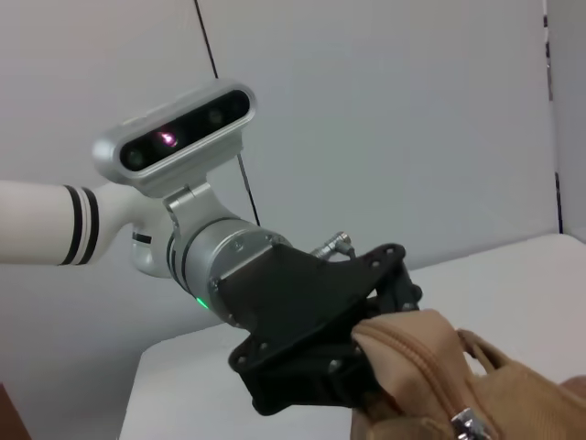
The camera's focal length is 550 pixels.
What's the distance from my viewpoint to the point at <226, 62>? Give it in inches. The point at <226, 62> sits about 26.2 inches away.
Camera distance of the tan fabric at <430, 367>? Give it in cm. Depth: 18.3 centimeters.
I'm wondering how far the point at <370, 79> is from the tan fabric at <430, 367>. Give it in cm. Straight line: 55.7 centimeters.
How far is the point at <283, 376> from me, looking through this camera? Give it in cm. That's 21.3 centimeters.
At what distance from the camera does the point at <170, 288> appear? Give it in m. About 0.750 meters from the camera.
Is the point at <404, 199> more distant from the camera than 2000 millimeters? no
